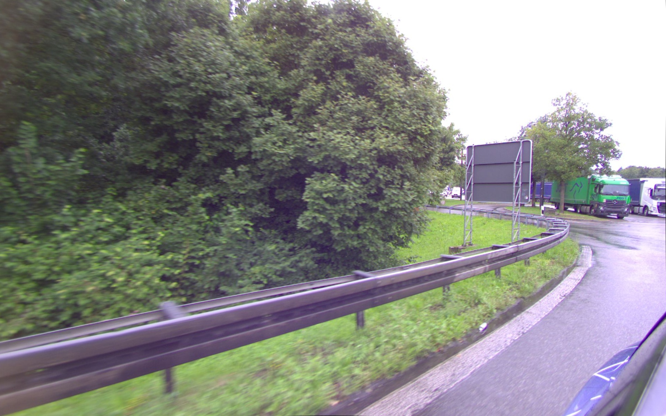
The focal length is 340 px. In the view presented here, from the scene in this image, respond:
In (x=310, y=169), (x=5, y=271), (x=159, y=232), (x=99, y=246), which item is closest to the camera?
(x=5, y=271)

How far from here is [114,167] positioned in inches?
316

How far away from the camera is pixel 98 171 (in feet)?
29.4

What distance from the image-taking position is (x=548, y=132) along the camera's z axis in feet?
101

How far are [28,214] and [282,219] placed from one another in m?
4.91

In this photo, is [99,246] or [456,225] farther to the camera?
[456,225]

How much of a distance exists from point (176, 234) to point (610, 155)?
38383 mm

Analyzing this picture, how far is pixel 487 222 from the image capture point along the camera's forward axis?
2388 centimetres

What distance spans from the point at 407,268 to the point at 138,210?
11.5m

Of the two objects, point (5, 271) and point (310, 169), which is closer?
point (5, 271)

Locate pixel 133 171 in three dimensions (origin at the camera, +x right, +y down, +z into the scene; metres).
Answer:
(-4.76, -0.75, 8.38)

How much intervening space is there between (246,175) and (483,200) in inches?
410

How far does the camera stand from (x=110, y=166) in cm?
809

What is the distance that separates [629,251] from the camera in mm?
10611

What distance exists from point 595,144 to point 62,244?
119ft

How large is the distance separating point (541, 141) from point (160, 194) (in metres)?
36.6

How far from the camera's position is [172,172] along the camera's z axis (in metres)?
8.41

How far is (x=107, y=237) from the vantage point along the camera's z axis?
6082mm

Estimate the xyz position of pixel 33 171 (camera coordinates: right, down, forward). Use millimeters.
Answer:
(-4978, -535, 5805)

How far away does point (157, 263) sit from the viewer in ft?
22.1

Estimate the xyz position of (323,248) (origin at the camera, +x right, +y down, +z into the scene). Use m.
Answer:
(-0.14, 1.09, 8.81)

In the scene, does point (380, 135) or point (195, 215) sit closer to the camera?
point (380, 135)

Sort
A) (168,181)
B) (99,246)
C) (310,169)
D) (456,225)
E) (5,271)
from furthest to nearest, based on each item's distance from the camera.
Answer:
(456,225) → (168,181) → (310,169) → (99,246) → (5,271)
